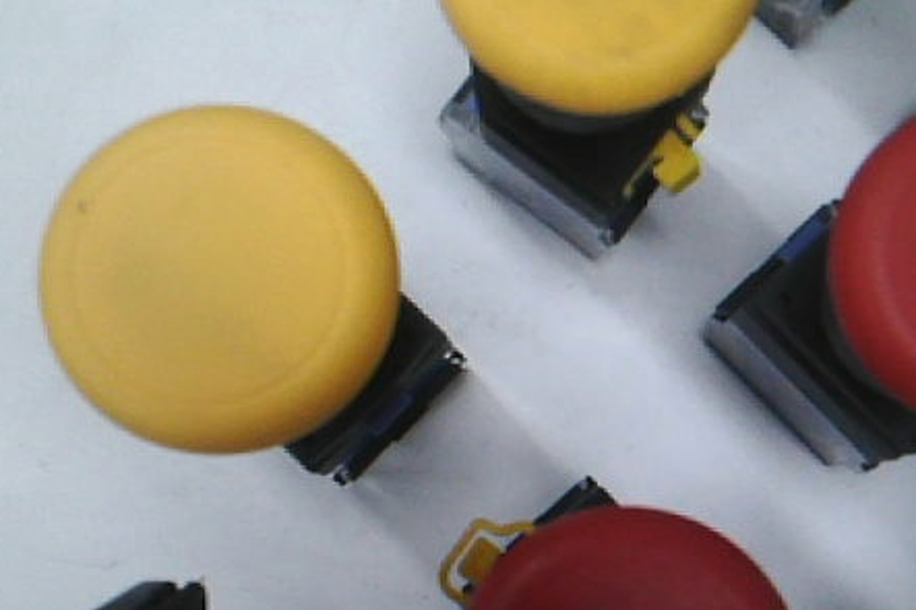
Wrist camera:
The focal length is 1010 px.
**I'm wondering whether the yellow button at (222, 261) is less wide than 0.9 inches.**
Nope

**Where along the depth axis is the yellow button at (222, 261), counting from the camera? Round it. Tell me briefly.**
Roughly 4 inches from the viewpoint.

